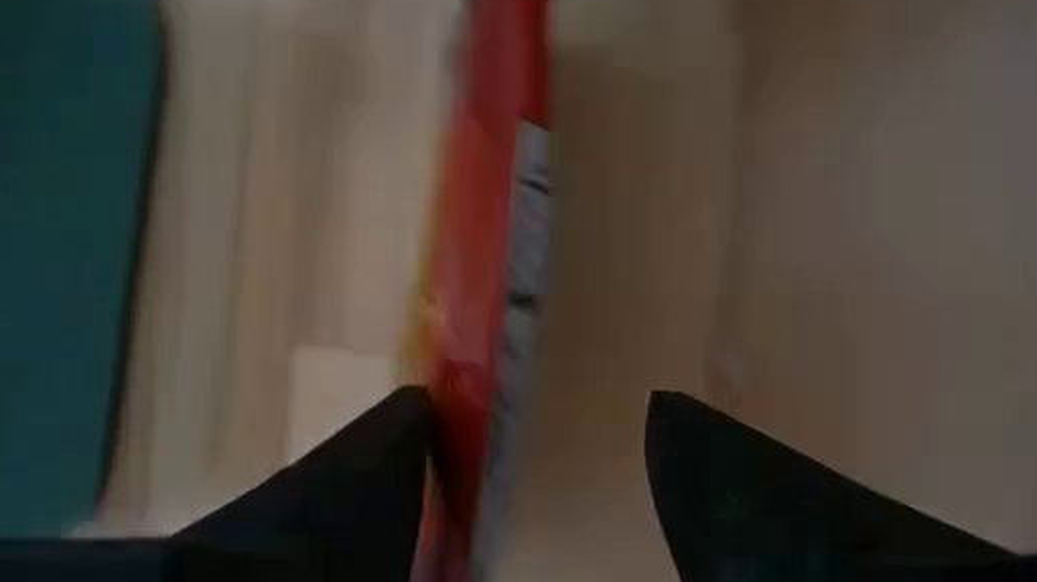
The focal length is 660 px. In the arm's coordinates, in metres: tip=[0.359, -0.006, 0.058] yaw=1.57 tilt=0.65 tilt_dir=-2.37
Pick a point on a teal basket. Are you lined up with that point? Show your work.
Teal basket: pixel (57, 27)
Spot straight below the gripper: (548, 423)
Error right in the picture ~ -0.165 m
Error up in the picture ~ 0.115 m
Picture right, in the arm's axes = (cos(yaw), sin(yaw)) = (cos(1.57), sin(1.57)) = (0.001, 1.000)
Picture up, in the arm's axes = (-sin(yaw), cos(yaw)) = (-1.000, 0.001)
Move = error right * picture right + error up * picture up = -0.165 * (0.001, 1.000) + 0.115 * (-1.000, 0.001) = (-0.115, -0.165) m
New position = tip + move = (0.359, -0.006) + (-0.115, -0.165) = (0.244, -0.171) m
Distance to move = sqrt((-0.115)**2 + (-0.165)**2) = 0.201 m
Lined up (within 0.02 m)? 0.201 >= 0.02, so no
